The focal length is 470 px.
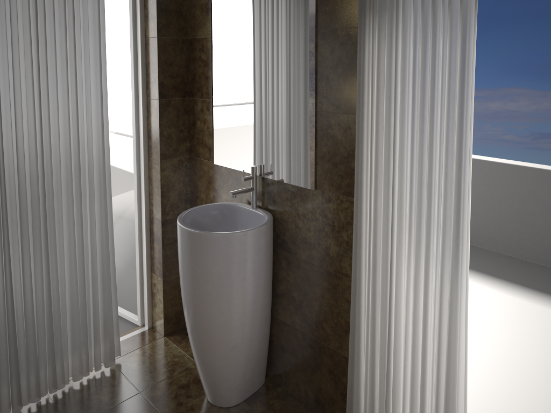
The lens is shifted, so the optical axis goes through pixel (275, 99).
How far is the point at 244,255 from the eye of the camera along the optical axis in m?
2.05

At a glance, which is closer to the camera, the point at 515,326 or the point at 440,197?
the point at 440,197

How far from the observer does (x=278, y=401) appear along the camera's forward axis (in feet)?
7.41

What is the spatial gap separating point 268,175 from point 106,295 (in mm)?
1086

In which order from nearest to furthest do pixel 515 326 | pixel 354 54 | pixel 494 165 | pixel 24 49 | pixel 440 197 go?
1. pixel 440 197
2. pixel 354 54
3. pixel 24 49
4. pixel 515 326
5. pixel 494 165

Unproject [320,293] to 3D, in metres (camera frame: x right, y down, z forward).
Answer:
(0.21, 0.89, 2.12)

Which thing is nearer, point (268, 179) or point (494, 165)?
point (268, 179)

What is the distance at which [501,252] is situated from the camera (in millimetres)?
4057

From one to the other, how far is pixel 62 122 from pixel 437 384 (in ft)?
6.47

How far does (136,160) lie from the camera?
2.81 meters

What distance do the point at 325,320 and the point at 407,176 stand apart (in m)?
0.84

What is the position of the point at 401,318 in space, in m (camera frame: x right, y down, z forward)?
(0.48, 0.84, 1.79)

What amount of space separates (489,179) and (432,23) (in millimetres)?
2970

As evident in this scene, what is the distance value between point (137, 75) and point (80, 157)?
63 cm

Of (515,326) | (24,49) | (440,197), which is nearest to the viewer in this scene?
(440,197)

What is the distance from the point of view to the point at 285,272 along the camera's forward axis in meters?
2.29

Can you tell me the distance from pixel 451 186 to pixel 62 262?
73.7 inches

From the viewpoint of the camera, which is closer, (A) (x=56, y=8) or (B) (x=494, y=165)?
(A) (x=56, y=8)

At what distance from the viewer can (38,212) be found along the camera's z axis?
220cm

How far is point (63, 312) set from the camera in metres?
2.32

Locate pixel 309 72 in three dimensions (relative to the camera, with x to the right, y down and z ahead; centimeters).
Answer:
(15, -12, 209)

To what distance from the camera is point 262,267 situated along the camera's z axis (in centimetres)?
213

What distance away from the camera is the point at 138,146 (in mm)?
2816
